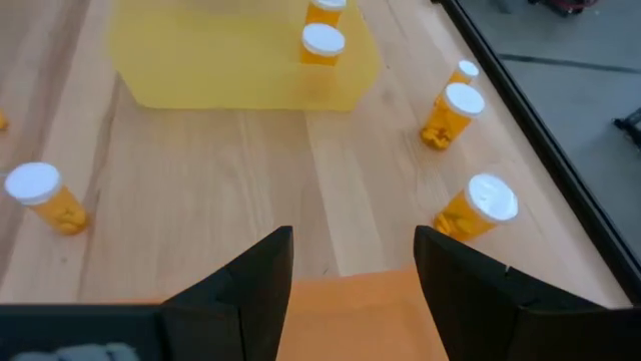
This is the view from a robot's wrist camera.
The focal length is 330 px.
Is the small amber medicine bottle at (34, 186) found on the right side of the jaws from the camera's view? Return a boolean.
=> false
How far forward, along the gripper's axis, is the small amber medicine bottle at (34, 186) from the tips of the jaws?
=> Measured along the approach axis, the fingertips are short of the small amber medicine bottle at (34, 186) by 8.5 centimetres.
